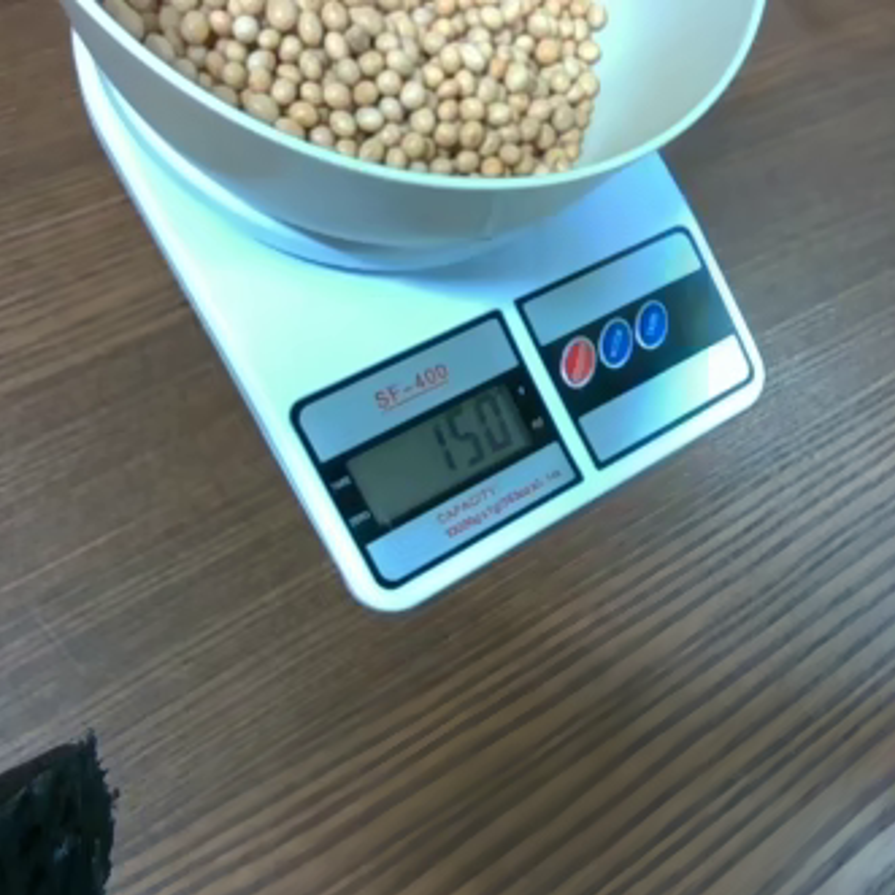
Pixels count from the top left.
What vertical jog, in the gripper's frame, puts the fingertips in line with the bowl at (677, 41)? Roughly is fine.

up by 8 cm

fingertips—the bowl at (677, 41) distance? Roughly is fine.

20 cm

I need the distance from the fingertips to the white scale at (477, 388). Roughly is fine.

17 cm

